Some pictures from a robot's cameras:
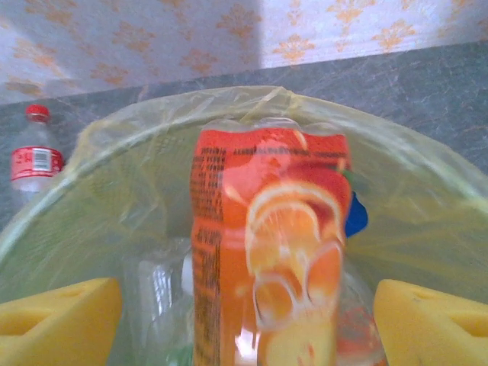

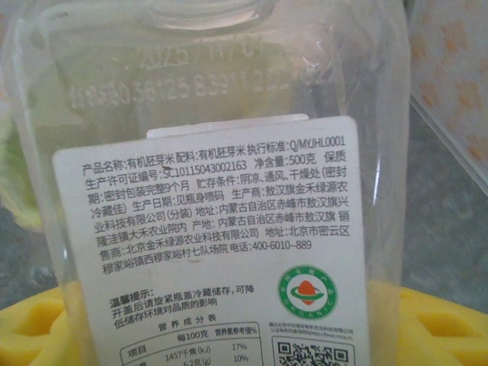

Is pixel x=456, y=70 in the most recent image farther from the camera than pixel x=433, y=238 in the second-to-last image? Yes
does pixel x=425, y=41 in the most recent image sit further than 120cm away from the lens No
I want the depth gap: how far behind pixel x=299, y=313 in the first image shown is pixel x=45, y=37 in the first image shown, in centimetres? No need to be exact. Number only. 29
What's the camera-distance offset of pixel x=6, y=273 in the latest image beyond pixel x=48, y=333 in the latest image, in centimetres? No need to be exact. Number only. 48
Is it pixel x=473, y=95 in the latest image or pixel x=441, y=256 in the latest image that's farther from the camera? pixel x=473, y=95 in the latest image
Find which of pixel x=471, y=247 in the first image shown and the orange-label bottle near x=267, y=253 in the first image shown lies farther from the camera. pixel x=471, y=247 in the first image shown
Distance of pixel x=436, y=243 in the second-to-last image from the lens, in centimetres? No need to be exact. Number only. 14
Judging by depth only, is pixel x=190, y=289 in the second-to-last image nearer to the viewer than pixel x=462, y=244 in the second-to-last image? No
